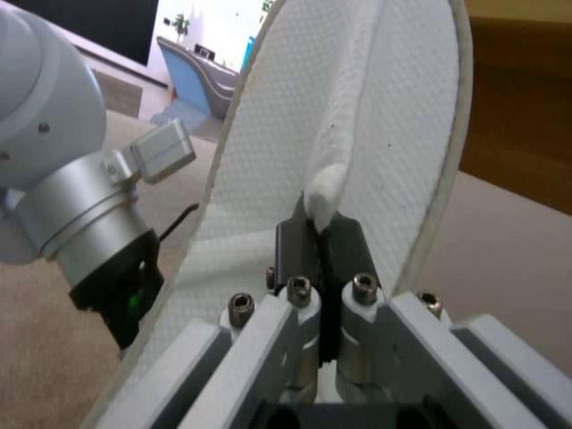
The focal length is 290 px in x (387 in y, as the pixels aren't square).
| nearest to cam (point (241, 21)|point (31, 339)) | point (31, 339) |
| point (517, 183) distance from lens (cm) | 62 |
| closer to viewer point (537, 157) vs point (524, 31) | point (524, 31) |
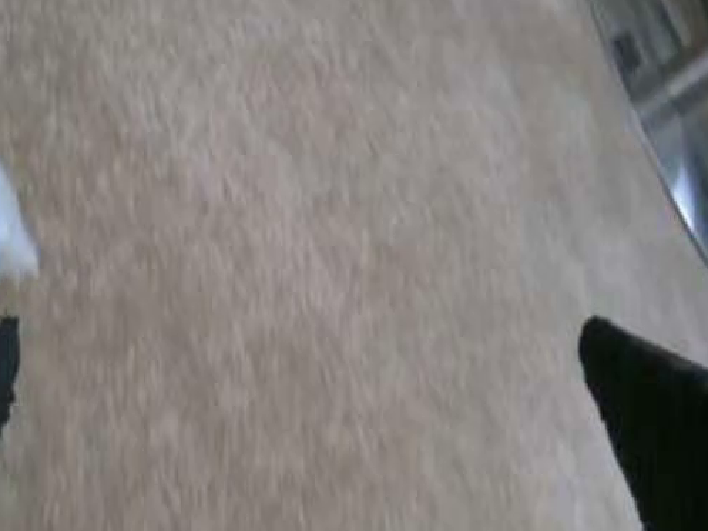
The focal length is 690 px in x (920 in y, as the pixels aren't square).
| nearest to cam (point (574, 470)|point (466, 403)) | point (466, 403) |
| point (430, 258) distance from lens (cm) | 46 |
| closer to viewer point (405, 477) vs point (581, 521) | point (405, 477) |
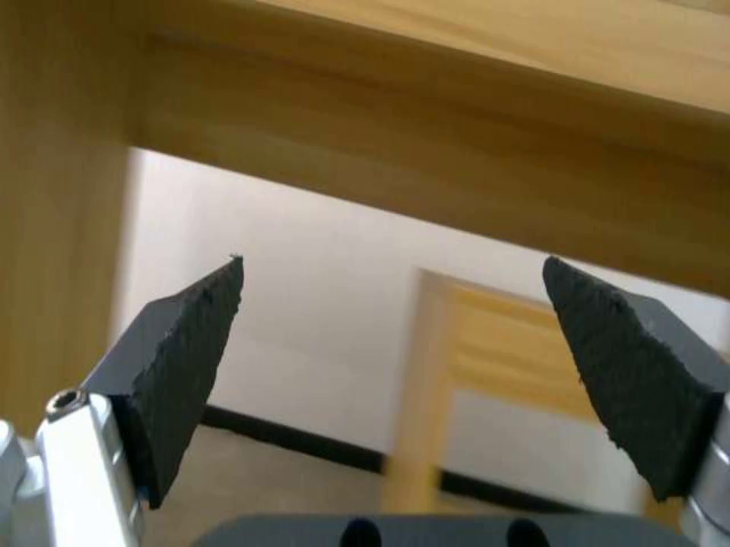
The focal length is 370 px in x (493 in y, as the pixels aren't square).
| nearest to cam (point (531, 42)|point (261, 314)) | point (531, 42) |
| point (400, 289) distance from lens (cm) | 107 |
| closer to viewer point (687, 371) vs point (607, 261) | point (687, 371) |
